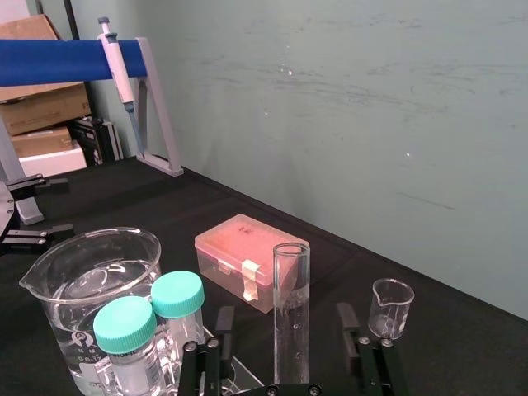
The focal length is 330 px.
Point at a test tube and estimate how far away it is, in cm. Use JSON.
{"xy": [125, 322], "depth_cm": 19.1}
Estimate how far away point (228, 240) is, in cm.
39.4
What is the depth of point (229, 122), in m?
1.03
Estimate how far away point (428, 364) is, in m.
0.30
